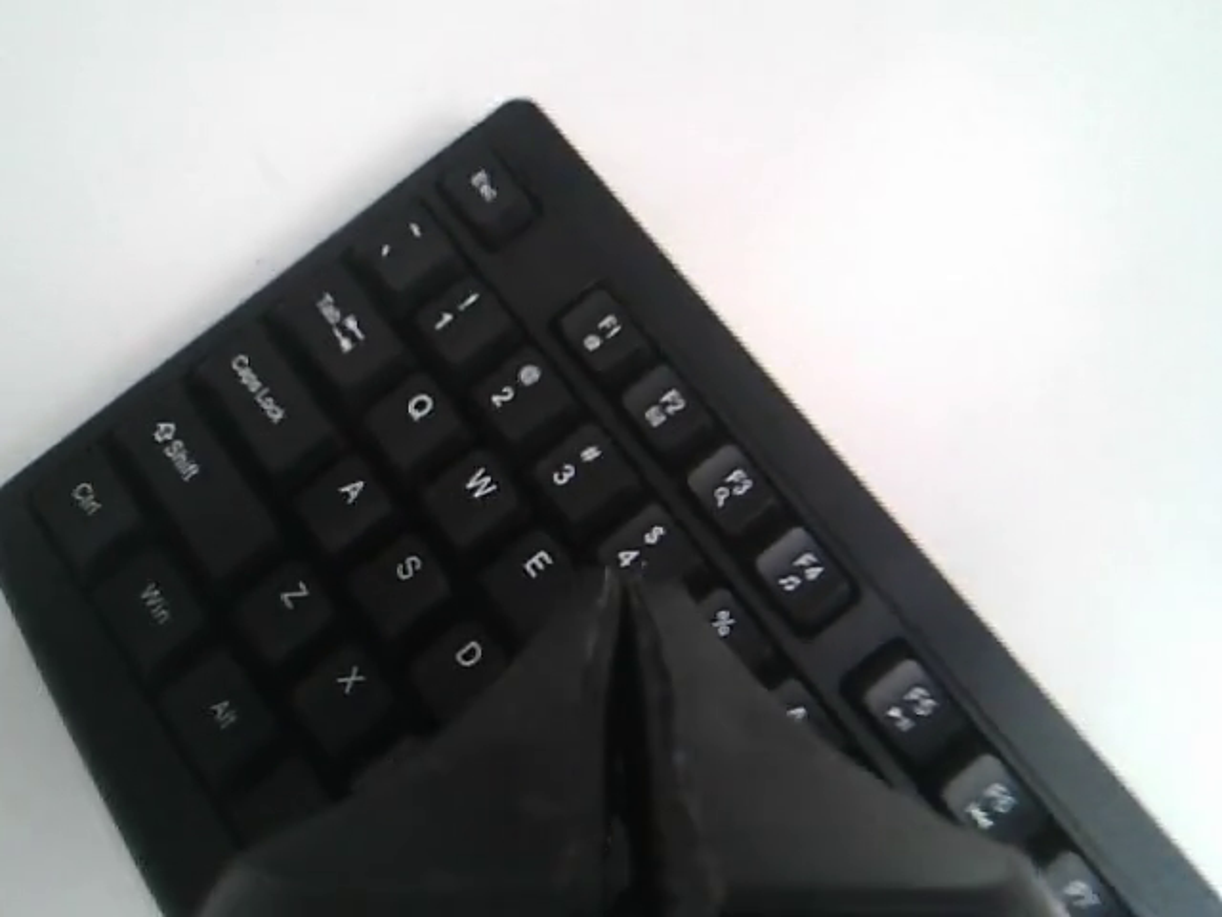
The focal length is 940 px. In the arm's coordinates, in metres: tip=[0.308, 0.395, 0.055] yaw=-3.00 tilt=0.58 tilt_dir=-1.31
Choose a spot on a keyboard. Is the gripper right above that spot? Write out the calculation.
Keyboard: pixel (281, 562)
Where the gripper would land: (634, 669)
Offset right in the picture ≈ -0.064 m
Offset up in the picture ≈ 0.018 m
Picture right, in the arm's axes = (cos(yaw), sin(yaw)) = (cos(-3.00), sin(-3.00)) = (-0.990, -0.141)
Picture up, in the arm's axes = (-sin(yaw), cos(yaw)) = (0.141, -0.990)
Move = offset right × picture right + offset up × picture up = -0.064 × (-0.990, -0.141) + 0.018 × (0.141, -0.990) = (0.066, -0.009) m
Goal = tip + move = (0.308, 0.395) + (0.066, -0.009) = (0.374, 0.386) m
Distance to move = √(0.066² + (-0.009)²) = 0.067 m
Lined up (within 0.02 m)? 0.067 ≥ 0.02, so no
